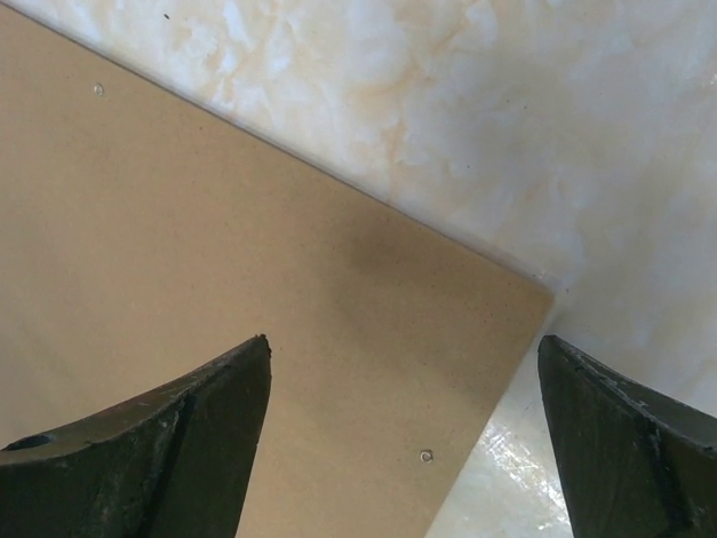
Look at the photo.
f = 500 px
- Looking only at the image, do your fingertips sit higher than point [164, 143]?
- No
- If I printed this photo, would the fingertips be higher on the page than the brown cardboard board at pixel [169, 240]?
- No
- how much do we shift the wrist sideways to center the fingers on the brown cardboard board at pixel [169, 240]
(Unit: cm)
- Left by 10.5cm
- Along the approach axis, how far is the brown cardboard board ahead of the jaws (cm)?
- 7.2cm
